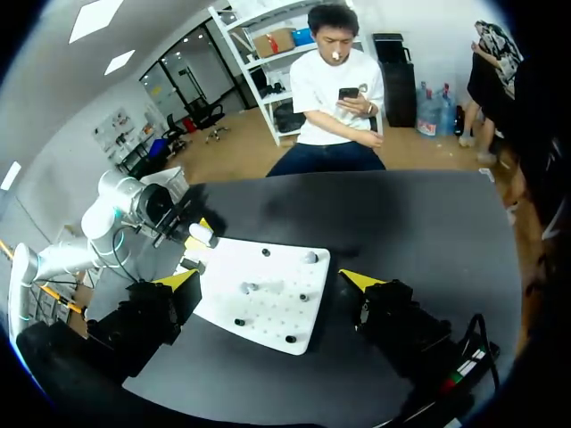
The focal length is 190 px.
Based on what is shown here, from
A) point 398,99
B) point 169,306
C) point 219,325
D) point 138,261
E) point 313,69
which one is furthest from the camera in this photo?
point 398,99

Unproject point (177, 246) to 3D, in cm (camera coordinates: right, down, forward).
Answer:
(-23.9, 9.6, 41.7)

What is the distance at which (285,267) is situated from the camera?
276 millimetres

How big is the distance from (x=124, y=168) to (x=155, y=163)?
2.09 meters

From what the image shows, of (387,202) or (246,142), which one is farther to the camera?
(246,142)

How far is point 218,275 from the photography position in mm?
310

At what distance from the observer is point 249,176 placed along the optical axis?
1905 mm

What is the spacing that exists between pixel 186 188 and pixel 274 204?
0.35m

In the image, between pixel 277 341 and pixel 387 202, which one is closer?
pixel 277 341

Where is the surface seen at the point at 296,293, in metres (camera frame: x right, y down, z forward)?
(0.030, 0.120, 0.243)

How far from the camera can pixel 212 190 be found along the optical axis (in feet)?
1.70

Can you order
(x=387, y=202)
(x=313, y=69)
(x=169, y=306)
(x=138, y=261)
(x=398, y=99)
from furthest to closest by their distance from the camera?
1. (x=398, y=99)
2. (x=313, y=69)
3. (x=138, y=261)
4. (x=387, y=202)
5. (x=169, y=306)

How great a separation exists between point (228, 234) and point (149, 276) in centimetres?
25.6

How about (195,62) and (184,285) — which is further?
(195,62)

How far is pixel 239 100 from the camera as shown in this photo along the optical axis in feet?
11.69

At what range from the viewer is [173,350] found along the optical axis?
234mm

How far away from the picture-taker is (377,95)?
701 mm

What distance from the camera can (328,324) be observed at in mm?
204

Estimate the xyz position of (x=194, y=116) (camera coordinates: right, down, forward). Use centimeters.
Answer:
(-144.3, -163.3, 286.4)

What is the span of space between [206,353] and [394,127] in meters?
2.23

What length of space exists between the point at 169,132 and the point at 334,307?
459.5cm

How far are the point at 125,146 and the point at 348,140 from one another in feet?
14.47

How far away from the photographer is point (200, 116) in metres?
2.89
